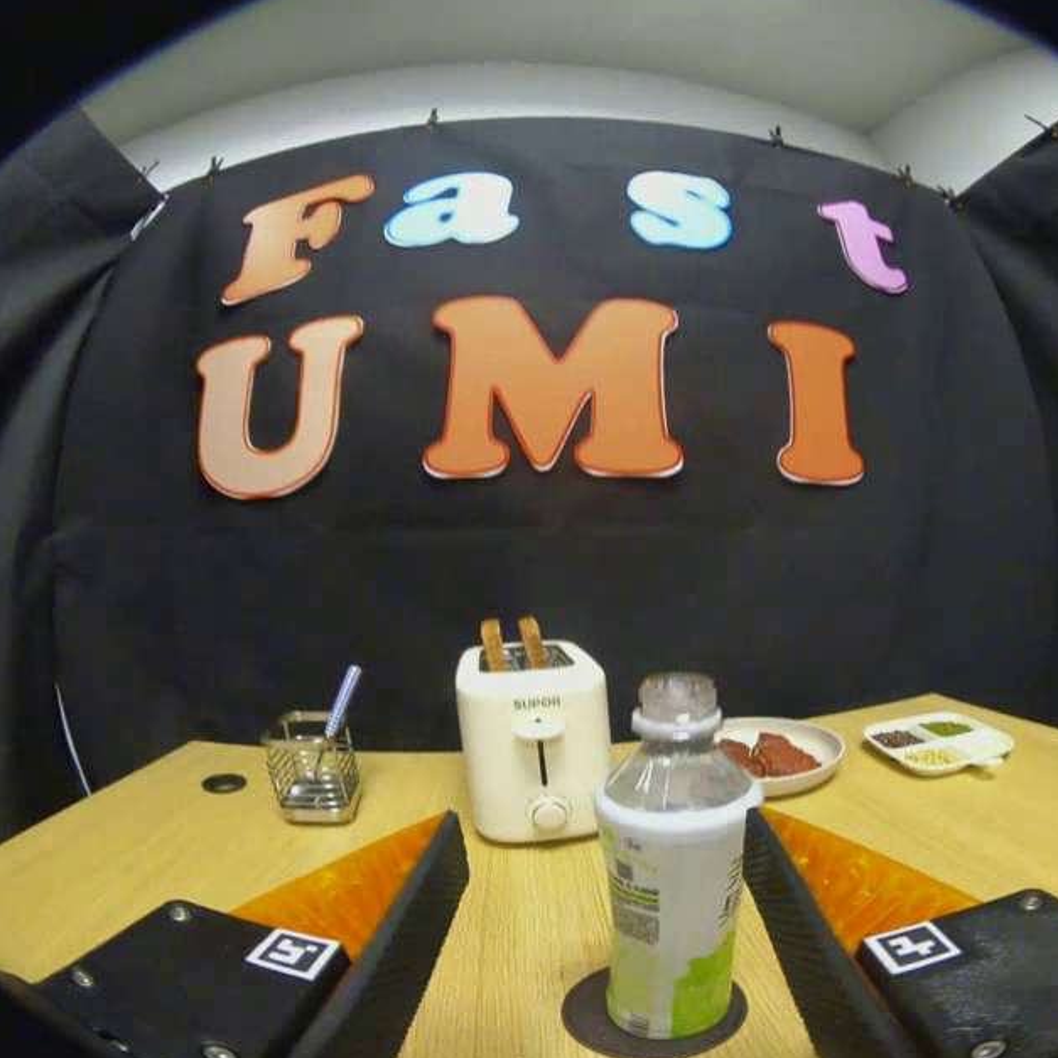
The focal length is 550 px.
Q: How wide is the white toaster at column 529, row 707 from the gripper's point of view? Roughly is fine.
A: About 0.11 m.
Q: Distance of the white toaster at column 529, row 707 from the lens? Roughly is fine.
A: Its depth is about 0.38 m.
